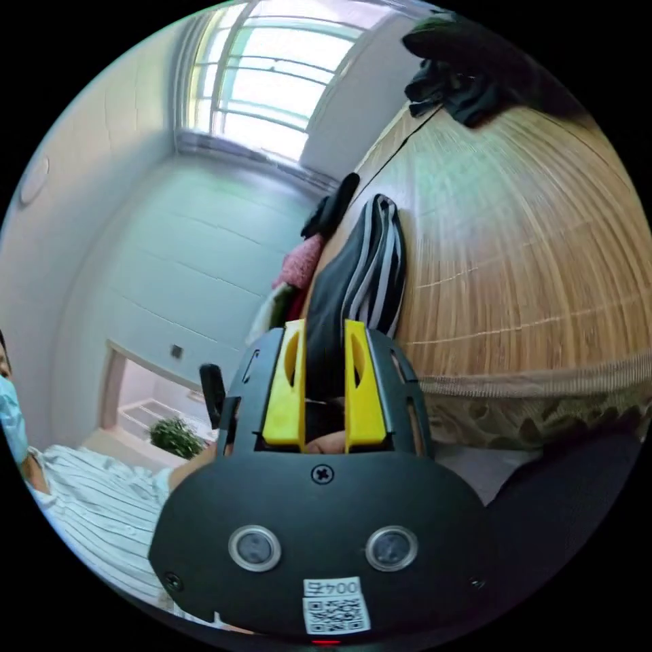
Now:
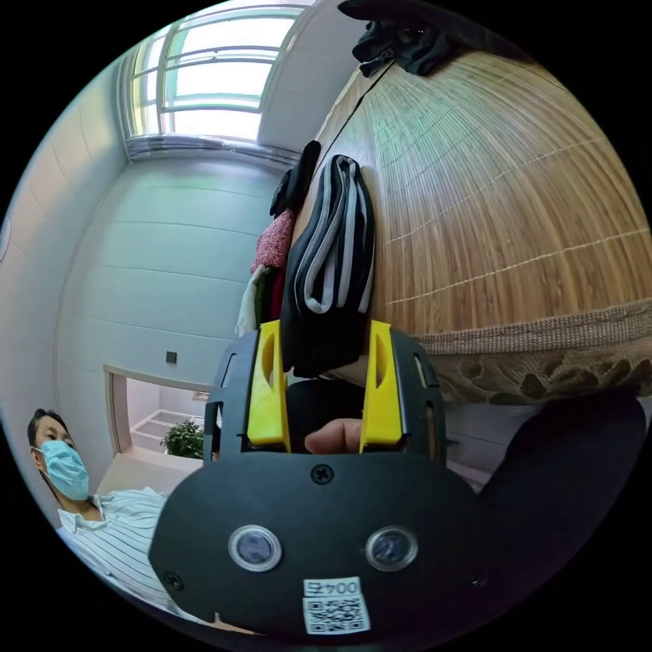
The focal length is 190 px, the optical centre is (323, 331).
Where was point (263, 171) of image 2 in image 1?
[301, 192]
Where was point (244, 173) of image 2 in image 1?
[282, 190]
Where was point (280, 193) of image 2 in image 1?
[314, 218]
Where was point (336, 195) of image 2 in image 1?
[376, 234]
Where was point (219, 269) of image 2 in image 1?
[241, 278]
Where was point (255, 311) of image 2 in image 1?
[269, 326]
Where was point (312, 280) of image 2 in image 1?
moved
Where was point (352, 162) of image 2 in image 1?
[391, 203]
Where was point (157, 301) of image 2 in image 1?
[175, 295]
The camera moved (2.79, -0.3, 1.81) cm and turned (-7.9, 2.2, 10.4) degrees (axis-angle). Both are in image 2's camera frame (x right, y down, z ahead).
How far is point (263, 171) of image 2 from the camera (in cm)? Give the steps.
In image 1: (301, 192)
Lens distortion: too large to triangulate
Depth by eye ~ 206.1 cm
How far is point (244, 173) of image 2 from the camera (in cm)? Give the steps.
In image 1: (282, 190)
Lens distortion: too large to triangulate
Depth by eye ~ 195.6 cm
